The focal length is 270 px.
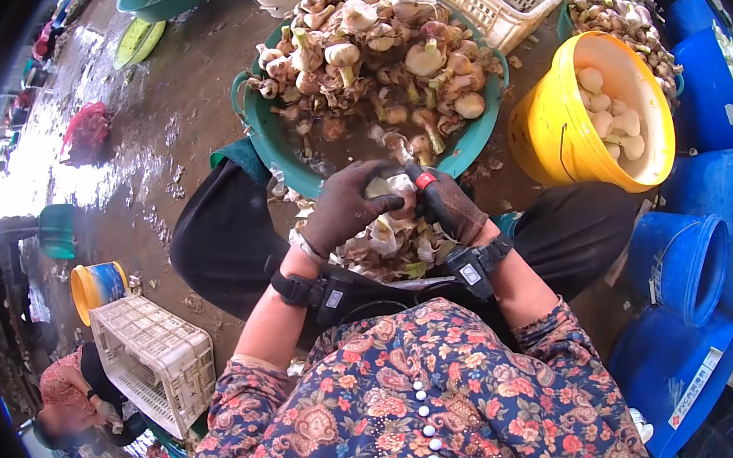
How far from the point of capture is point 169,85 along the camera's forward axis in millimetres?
759

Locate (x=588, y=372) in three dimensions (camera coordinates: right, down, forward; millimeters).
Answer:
(214, 138, 169)

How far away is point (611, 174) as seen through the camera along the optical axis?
0.290m

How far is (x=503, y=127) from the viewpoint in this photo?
1.994 feet

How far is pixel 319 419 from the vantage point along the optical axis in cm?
16.1

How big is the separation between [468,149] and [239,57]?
78.8 cm

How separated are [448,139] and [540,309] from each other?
0.400 metres

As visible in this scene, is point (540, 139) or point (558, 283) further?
point (540, 139)

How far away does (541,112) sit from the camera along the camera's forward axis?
0.401 meters

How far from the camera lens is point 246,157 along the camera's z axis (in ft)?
1.656

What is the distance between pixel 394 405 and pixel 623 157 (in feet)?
2.113

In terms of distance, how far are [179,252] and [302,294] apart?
21.2 cm

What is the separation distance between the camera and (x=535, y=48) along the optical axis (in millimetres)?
574

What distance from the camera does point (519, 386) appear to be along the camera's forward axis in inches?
5.74

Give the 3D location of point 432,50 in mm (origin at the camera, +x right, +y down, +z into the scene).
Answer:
(107, -312, 387)

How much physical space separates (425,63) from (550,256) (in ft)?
1.277

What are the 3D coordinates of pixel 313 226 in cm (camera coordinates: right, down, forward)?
(-6.0, -0.3, 30.8)

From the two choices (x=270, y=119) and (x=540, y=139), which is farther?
(x=270, y=119)

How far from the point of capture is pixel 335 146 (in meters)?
0.581

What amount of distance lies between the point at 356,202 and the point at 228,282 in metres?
0.209

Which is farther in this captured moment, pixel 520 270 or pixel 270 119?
pixel 270 119
